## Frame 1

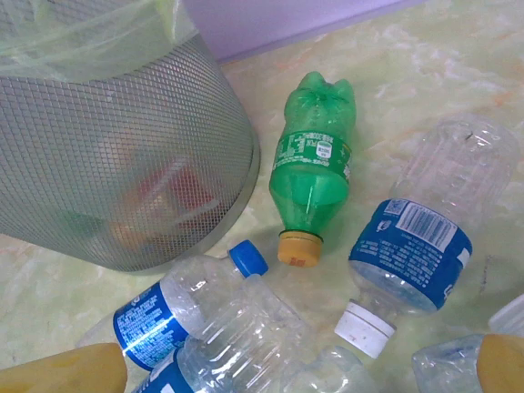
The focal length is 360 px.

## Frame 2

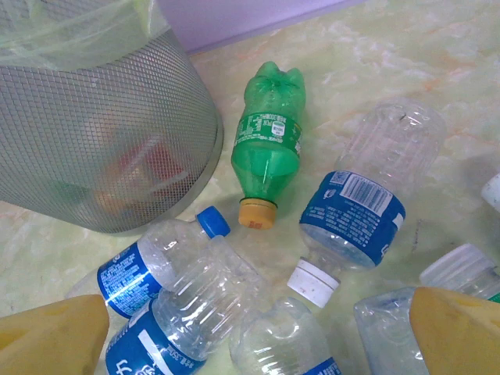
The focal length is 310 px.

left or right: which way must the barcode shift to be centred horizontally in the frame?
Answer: left
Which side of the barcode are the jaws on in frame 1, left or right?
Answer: left
